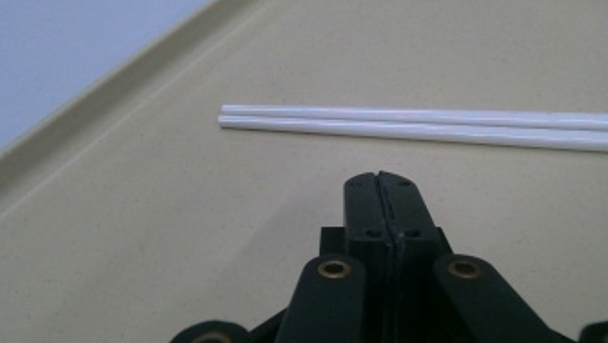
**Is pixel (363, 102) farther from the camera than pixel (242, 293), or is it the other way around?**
pixel (363, 102)

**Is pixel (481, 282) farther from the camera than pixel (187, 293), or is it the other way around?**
pixel (187, 293)

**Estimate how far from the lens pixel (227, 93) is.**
about 15.3 cm

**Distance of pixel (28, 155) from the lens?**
about 13.6 cm

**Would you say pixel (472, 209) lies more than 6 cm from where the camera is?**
yes

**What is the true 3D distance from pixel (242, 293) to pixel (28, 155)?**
about 8.6 cm

